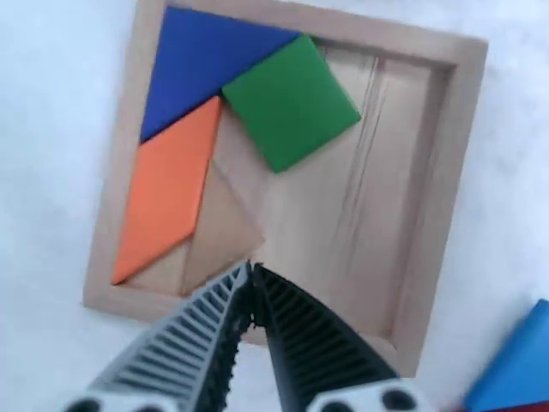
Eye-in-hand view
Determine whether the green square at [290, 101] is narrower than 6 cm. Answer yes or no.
yes
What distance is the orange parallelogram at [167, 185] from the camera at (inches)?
6.1 in
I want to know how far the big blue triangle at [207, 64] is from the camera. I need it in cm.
15.3 cm
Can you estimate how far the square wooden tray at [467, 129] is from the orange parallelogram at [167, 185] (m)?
0.118 m
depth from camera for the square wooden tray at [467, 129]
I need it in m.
0.147 m
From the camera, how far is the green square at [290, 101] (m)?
0.150 m
